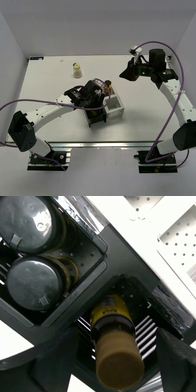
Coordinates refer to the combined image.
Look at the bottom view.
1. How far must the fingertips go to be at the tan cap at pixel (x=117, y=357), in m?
0.048
